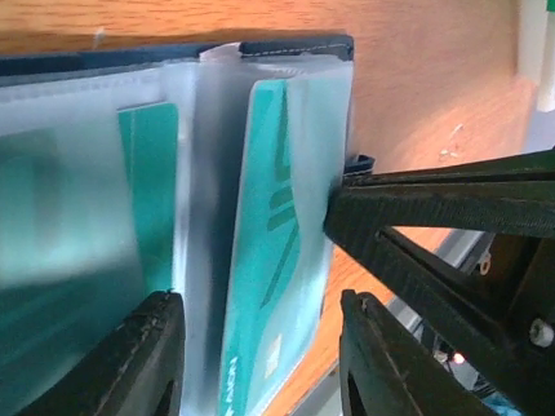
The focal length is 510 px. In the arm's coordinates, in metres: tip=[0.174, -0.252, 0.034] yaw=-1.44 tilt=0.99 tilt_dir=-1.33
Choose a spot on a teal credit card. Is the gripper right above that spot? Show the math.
Teal credit card: at (3, 251)
Going straight down, the gripper lands at: (194, 288)
Offset right in the picture: about -0.036 m
Offset up in the picture: about 0.028 m
Picture right, in the arm's axes = (cos(yaw), sin(yaw)) = (cos(-1.44), sin(-1.44)) = (0.130, -0.991)
Picture up, in the arm's axes = (-sin(yaw), cos(yaw)) = (0.991, 0.130)
Move = offset right * picture right + offset up * picture up = -0.036 * (0.130, -0.991) + 0.028 * (0.991, 0.130) = (0.023, 0.039) m
New position = tip + move = (0.174, -0.252) + (0.023, 0.039) = (0.197, -0.213) m
Distance to move = sqrt(0.023^2 + 0.039^2) = 0.045 m
Lined up (within 0.02 m)? 0.045 >= 0.02, so no
